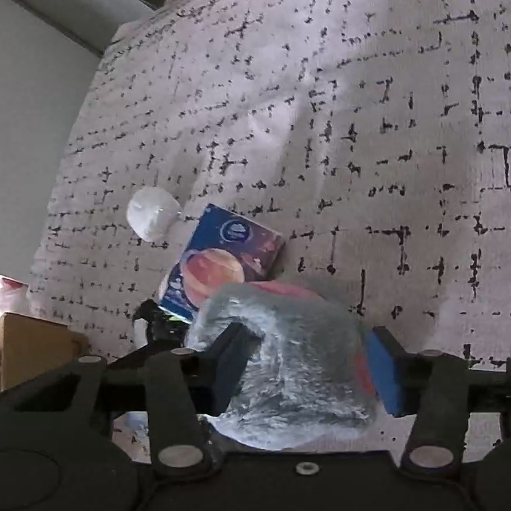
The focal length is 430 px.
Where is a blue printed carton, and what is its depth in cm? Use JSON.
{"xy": [230, 247], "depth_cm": 25.1}
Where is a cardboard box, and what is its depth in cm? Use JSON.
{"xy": [20, 348], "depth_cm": 31.3}
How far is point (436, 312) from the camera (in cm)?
19.7
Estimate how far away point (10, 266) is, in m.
1.20
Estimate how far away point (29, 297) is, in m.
0.48
